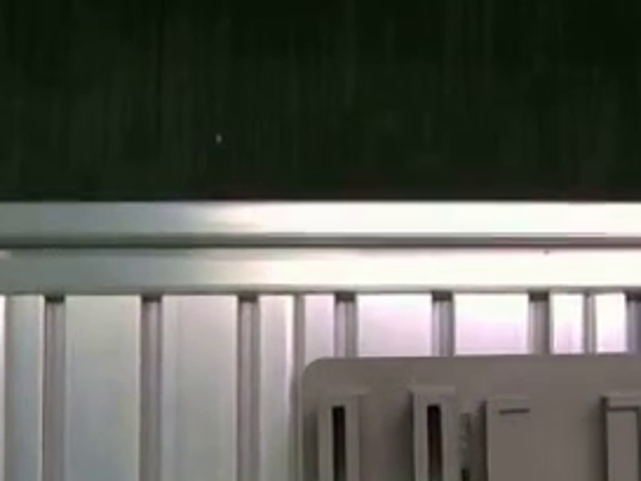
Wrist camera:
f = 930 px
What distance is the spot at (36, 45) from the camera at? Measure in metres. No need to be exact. 1.29 m.
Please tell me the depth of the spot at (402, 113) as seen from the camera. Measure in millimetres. 1233 mm.
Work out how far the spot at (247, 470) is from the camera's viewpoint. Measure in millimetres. 373 mm.
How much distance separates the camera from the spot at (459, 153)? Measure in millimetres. 1219 mm.
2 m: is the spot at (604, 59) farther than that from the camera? No.
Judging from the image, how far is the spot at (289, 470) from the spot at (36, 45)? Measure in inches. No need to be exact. 41 in.
